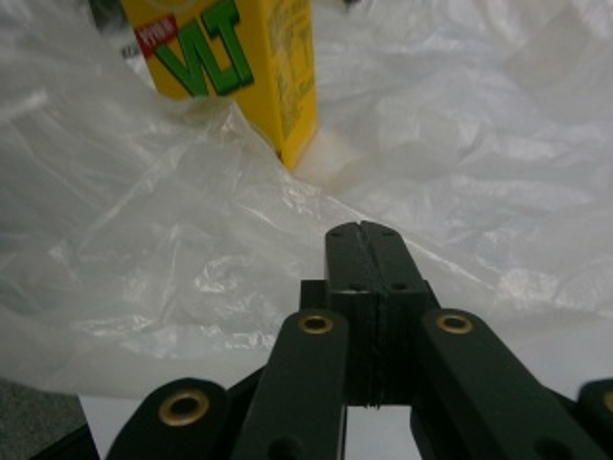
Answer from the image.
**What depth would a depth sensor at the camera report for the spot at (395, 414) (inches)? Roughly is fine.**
5 inches

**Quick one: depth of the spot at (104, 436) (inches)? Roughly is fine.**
5 inches

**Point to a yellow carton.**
(238, 66)

